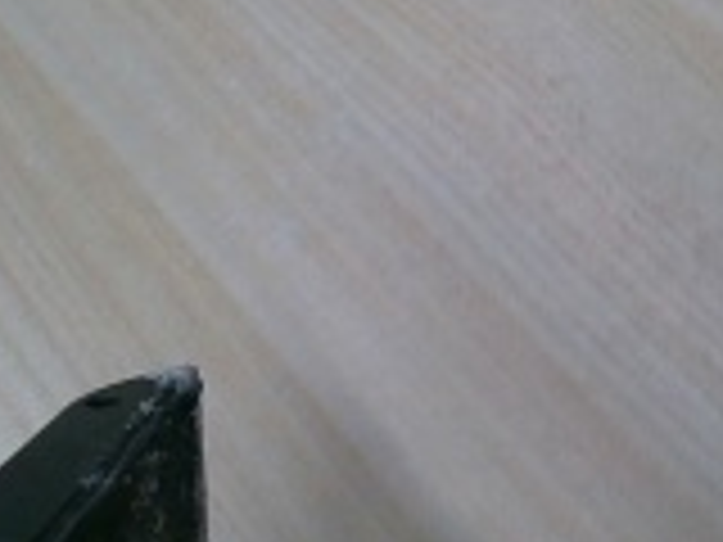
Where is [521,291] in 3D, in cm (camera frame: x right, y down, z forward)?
(2.3, 0.3, 13.6)

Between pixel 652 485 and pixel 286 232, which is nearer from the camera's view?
pixel 652 485

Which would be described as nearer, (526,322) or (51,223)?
(526,322)

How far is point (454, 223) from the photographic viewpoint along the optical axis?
0.143 m

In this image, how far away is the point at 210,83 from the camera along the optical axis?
0.540ft

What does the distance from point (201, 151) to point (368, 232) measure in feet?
0.104

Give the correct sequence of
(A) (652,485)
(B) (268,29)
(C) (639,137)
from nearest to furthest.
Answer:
(A) (652,485), (C) (639,137), (B) (268,29)

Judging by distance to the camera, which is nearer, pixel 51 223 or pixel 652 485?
pixel 652 485

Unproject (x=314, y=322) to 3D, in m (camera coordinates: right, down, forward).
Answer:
(-0.006, 0.008, 0.141)

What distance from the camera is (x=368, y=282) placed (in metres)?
0.142

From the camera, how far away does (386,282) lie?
0.463 feet

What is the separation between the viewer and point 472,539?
12.2 centimetres

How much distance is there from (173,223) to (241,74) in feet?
0.092

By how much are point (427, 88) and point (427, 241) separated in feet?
0.089

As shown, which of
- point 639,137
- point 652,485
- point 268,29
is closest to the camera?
point 652,485

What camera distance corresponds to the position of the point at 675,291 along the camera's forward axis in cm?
13.1

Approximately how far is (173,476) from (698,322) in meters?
0.074

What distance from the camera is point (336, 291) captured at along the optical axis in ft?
0.466

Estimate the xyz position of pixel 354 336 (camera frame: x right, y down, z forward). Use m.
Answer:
(-0.001, 0.009, 0.138)

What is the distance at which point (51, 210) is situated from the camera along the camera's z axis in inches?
6.27

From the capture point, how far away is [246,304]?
0.144m
